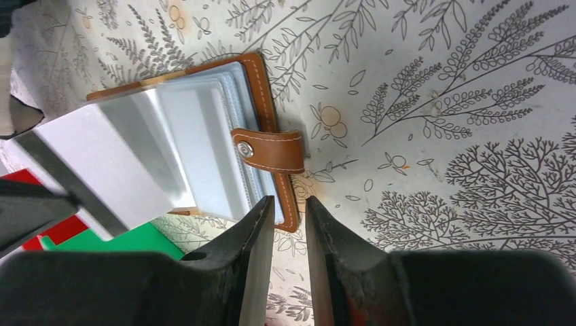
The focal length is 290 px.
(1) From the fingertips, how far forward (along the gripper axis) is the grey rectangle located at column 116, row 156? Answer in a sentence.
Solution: Counting only the direction the gripper points, the grey rectangle located at column 116, row 156 is ahead of the jaw tips by 0.040 meters.
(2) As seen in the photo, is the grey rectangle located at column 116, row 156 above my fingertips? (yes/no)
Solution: Yes.
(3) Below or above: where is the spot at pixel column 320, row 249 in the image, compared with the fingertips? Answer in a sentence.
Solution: In the image, the spot at pixel column 320, row 249 is below the fingertips.
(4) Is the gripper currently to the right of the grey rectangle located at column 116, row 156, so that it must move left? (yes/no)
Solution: Yes
